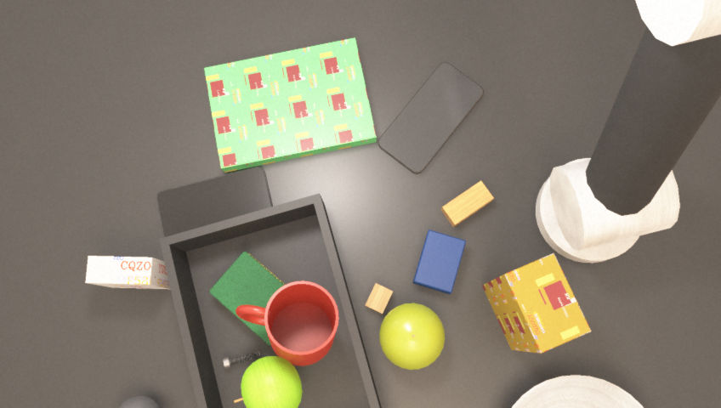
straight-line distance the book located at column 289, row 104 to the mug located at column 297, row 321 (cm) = 28
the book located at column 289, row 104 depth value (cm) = 90
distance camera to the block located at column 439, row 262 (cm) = 85
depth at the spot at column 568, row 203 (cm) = 77
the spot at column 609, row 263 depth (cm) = 87
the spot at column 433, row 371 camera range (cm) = 86
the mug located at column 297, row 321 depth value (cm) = 83
